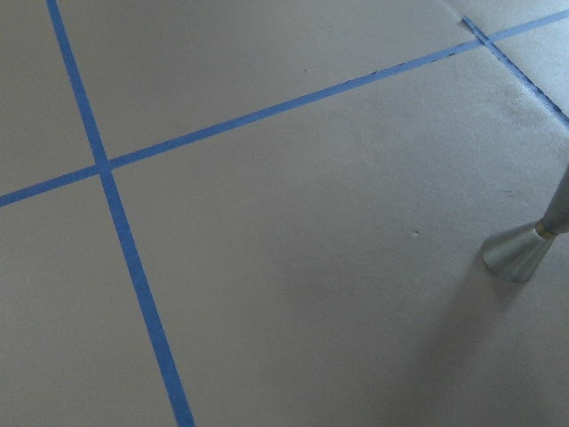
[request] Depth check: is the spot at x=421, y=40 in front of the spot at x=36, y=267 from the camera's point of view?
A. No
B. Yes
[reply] A
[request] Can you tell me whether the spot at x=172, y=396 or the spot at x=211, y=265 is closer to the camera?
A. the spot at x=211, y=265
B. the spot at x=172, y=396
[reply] B
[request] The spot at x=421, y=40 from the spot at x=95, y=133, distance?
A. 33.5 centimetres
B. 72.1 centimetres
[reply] A
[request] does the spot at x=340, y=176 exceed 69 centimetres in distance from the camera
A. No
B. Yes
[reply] A
